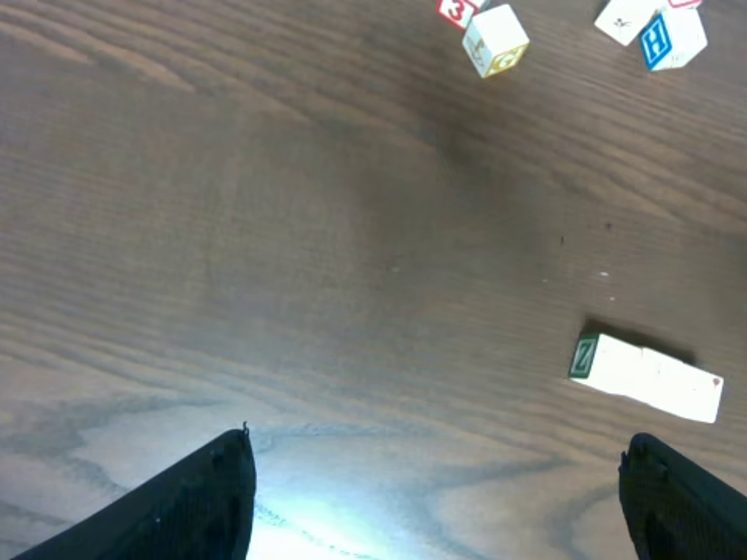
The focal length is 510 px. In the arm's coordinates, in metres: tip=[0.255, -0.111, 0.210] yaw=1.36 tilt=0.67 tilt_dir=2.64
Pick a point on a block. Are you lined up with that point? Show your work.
Block: pixel (495, 41)
Going straight down, the gripper lands at: (357, 398)
Gap right in the image: about 0.078 m
Gap up in the image: about 0.228 m
Image right, in the arm's axes = (cos(yaw), sin(yaw)) = (cos(1.36), sin(1.36)) = (0.209, 0.978)
Image up, in the arm's axes = (-sin(yaw), cos(yaw)) = (-0.978, 0.209)
Move = gap right * image right + gap up * image up = 0.078 * (0.209, 0.978) + 0.228 * (-0.978, 0.209) = (-0.207, 0.124) m
Target = tip + move = (0.255, -0.111) + (-0.207, 0.124) = (0.048, 0.013) m
Distance to move = sqrt((-0.207)^2 + 0.124^2) = 0.241 m
Lined up (within 0.02 m)? 0.241 >= 0.02, so no
